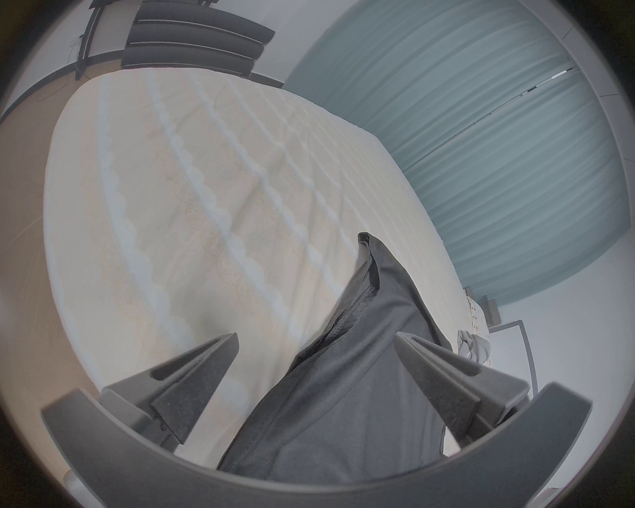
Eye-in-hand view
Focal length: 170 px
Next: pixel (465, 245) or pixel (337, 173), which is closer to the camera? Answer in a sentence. That's pixel (337, 173).
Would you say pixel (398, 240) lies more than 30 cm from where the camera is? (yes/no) yes
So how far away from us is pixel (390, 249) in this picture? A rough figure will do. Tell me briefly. Estimated at 35 cm.
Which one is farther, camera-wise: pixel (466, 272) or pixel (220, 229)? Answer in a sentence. It's pixel (466, 272).
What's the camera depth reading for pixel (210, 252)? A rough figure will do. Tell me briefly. Estimated at 13 cm.
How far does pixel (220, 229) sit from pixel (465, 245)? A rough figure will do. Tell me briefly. Around 180 cm.
